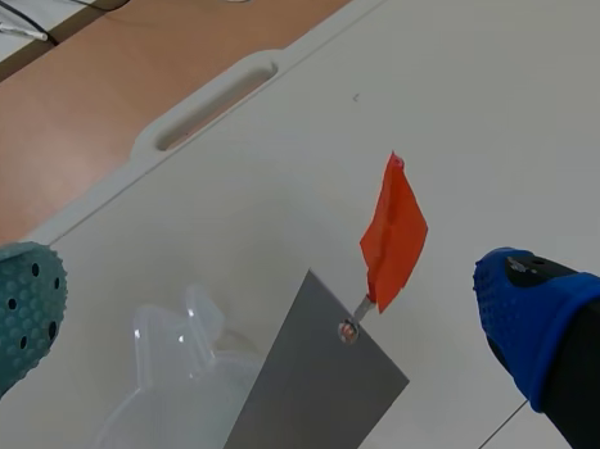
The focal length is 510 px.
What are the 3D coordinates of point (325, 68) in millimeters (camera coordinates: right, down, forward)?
(18, -109, 359)

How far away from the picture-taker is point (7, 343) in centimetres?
9.2

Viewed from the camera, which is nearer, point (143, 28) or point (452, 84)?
point (452, 84)

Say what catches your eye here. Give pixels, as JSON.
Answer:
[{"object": "flat grey metal plate", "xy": [302, 418]}, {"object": "small orange tape handle", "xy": [392, 236]}]

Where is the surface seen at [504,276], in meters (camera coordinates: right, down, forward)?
(0.041, 0.010, 0.099)

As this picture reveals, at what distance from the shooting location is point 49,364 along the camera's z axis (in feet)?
0.932

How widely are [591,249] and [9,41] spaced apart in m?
0.833

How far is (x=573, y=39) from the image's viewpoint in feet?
1.106

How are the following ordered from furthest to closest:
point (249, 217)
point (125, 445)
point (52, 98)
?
point (52, 98) > point (249, 217) > point (125, 445)

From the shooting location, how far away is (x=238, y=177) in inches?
12.84

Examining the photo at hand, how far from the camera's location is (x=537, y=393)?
3.55 inches

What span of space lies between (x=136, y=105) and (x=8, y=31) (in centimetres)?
27.9

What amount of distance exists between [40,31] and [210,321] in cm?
68.6

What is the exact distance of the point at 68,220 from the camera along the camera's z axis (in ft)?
1.080

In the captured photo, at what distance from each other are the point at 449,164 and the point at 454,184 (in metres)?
0.014

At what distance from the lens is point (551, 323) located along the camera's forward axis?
0.278 ft

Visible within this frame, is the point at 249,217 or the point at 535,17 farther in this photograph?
the point at 535,17

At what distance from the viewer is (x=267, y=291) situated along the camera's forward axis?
28.6 centimetres
